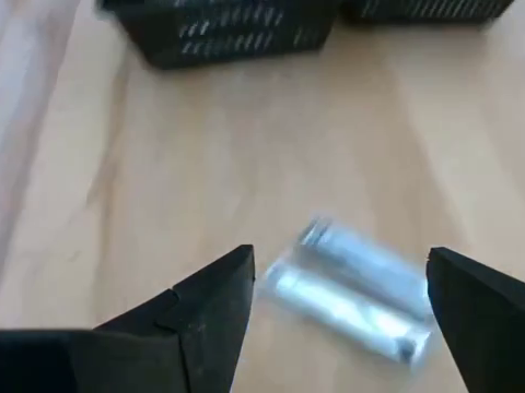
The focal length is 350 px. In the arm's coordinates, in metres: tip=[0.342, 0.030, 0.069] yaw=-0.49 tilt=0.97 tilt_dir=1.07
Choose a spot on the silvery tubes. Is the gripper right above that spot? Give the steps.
Silvery tubes: pixel (345, 293)
Spot straight below the gripper: (323, 321)
Error right in the picture ≈ 0.010 m
Error up in the picture ≈ 0.012 m
Picture right, in the arm's axes = (cos(yaw), sin(yaw)) = (cos(-0.49), sin(-0.49)) = (0.882, -0.471)
Picture up, in the arm's axes = (-sin(yaw), cos(yaw)) = (0.471, 0.882)
Move = error right · picture right + error up · picture up = 0.010 · (0.882, -0.471) + 0.012 · (0.471, 0.882) = (0.014, 0.006) m
Goal = tip + move = (0.342, 0.030) + (0.014, 0.006) = (0.356, 0.036) m
Length of the move = √(0.014² + 0.006²) = 0.015 m
Lined up (within 0.02 m)? 0.015 < 0.02, so yes
